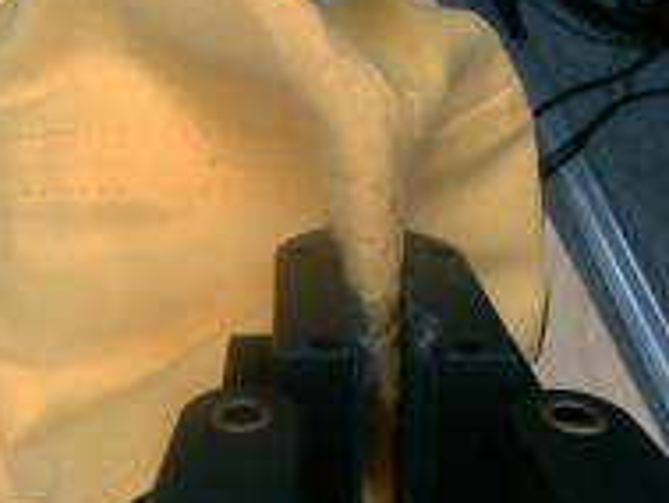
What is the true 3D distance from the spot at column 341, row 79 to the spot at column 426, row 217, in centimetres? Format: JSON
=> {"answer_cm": 6.0}
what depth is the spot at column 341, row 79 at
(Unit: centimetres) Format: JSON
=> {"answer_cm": 9.4}
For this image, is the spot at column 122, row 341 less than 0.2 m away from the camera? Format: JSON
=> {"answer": true}
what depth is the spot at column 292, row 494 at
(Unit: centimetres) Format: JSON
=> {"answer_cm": 6.1}
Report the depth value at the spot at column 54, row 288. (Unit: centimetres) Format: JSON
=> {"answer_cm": 14.5}
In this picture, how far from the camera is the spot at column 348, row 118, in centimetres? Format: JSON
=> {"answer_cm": 9.4}
